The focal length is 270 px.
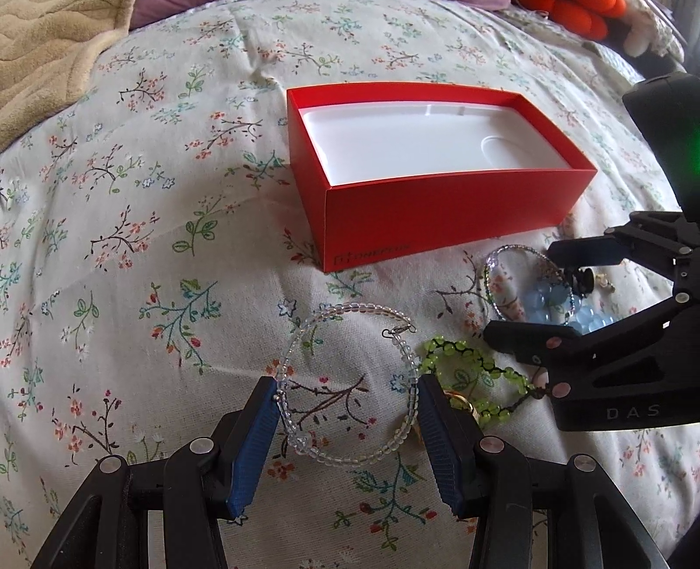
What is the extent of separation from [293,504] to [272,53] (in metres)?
0.360

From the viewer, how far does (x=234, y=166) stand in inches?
7.38

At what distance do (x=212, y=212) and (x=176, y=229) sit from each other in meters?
0.024

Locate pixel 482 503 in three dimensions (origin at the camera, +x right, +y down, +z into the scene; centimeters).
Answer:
(3.2, 5.0, 6.0)

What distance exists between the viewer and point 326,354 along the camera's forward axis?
0.140 metres

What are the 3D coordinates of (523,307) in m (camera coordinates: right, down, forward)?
(0.098, 0.008, 0.162)

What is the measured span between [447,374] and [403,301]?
4.2 cm

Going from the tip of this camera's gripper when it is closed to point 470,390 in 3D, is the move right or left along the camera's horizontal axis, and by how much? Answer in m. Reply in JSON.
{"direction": "right", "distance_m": 0.058}

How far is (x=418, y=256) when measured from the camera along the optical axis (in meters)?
0.170

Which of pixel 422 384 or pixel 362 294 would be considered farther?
pixel 362 294

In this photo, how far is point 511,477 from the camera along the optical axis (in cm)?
6.0

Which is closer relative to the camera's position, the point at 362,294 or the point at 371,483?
the point at 371,483

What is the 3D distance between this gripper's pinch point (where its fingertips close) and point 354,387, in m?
0.008

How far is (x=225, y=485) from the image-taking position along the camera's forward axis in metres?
0.064

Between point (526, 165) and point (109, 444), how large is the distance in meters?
0.289

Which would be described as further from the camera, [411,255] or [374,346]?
[411,255]

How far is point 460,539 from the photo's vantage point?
4.14 inches

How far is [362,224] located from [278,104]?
160 mm

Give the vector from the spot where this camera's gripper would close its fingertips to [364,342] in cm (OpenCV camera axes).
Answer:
(0.7, -1.3, 1.5)

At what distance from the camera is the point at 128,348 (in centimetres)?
13.4

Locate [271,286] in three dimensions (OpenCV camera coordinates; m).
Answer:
(-0.038, -0.004, 0.152)

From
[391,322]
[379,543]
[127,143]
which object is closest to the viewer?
[379,543]

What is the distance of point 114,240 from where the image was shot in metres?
0.159

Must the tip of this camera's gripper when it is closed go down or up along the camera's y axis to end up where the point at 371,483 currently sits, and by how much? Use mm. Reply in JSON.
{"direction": "down", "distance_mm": 45}

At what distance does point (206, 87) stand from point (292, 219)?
0.671 ft

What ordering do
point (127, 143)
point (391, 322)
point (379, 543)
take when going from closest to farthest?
point (379, 543), point (391, 322), point (127, 143)

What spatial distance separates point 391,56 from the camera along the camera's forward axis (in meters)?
0.276
